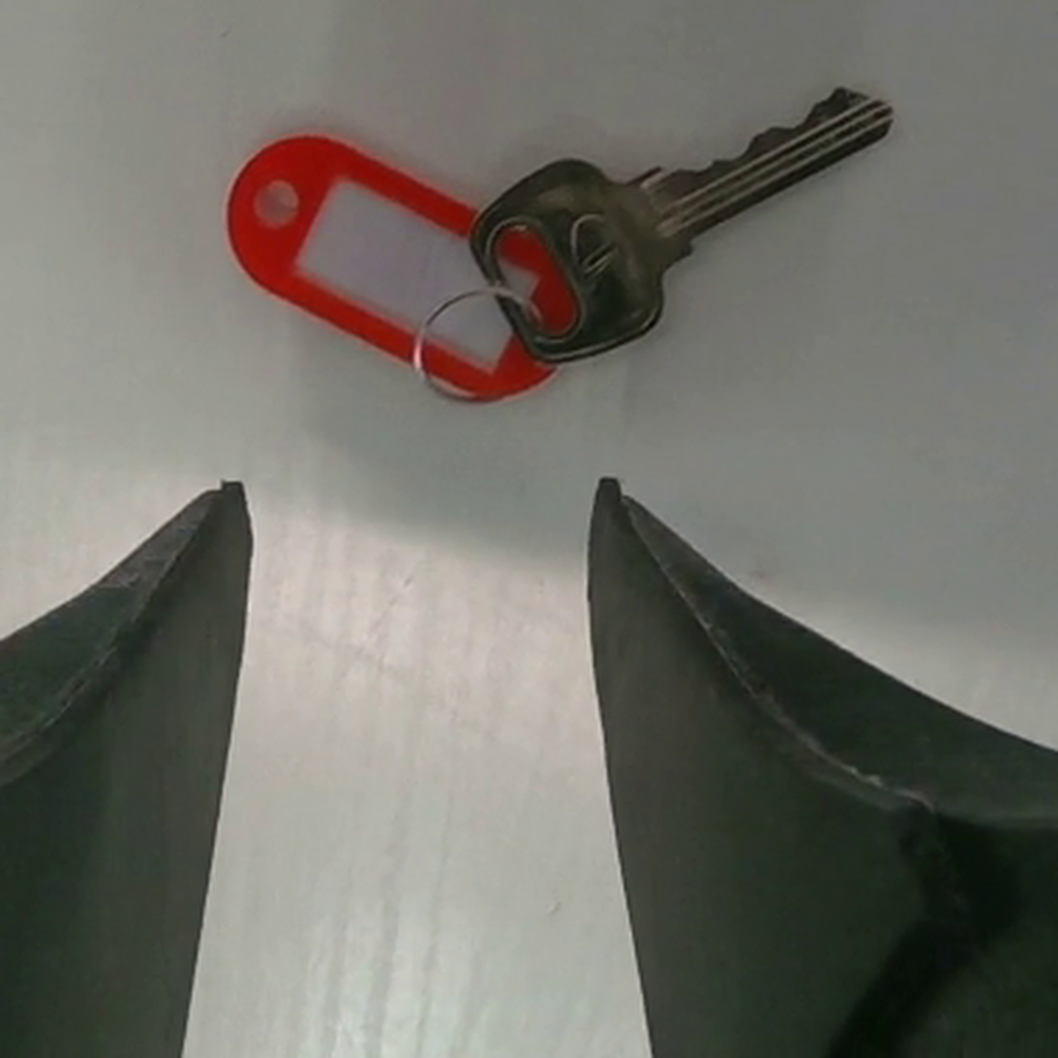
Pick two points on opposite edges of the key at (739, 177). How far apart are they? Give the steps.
True size ≈ 4.5 cm
Edge pixels: (559, 268), (887, 103)
Size in the image = √((887 − 559)² + (268 − 103)²) = 367 px
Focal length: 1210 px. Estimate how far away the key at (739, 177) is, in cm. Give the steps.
Distance = focal length × true size ÷ size in the image = 1210 × 4.5 ÷ 367 = 14.8 cm
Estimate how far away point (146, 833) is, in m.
0.095
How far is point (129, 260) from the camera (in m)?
0.171
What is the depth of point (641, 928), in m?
0.114
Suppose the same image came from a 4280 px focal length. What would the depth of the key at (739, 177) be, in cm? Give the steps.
Distance = focal length × true size ÷ size in the image = 4280 × 4.5 ÷ 367 = 52.5 cm
